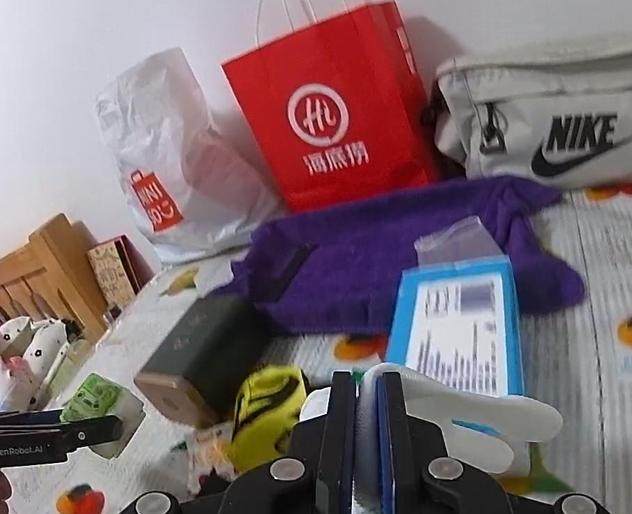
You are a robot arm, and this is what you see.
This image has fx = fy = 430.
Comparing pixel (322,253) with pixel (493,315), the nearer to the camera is pixel (493,315).
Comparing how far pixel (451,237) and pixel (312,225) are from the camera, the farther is pixel (312,225).
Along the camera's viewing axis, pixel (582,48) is 0.40 meters out.
